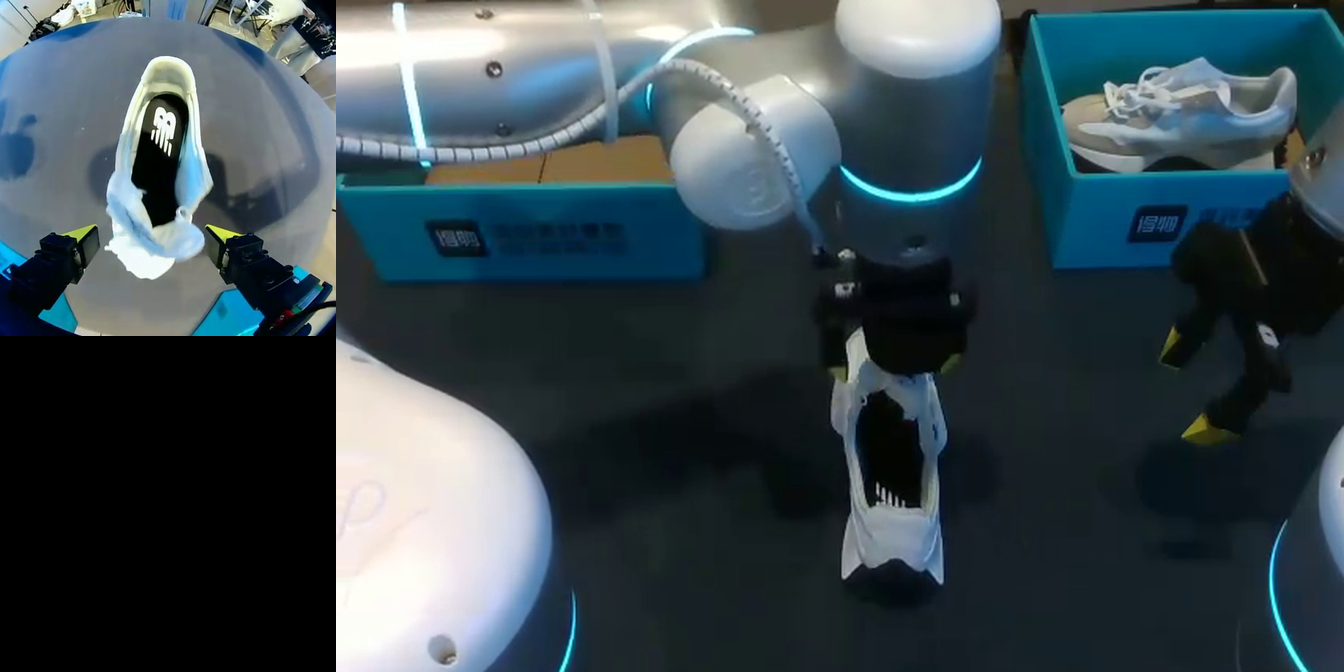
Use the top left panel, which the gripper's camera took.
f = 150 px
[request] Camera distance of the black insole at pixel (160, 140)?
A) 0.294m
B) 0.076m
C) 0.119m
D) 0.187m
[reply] D) 0.187m
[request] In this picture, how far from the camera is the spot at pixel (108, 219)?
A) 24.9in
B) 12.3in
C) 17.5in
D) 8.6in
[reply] D) 8.6in
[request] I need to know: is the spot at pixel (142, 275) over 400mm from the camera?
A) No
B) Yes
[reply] A) No
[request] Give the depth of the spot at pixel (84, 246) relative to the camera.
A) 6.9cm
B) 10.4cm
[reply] A) 6.9cm
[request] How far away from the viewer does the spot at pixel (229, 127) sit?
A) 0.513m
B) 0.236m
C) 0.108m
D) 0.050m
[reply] B) 0.236m
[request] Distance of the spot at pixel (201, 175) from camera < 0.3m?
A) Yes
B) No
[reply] A) Yes
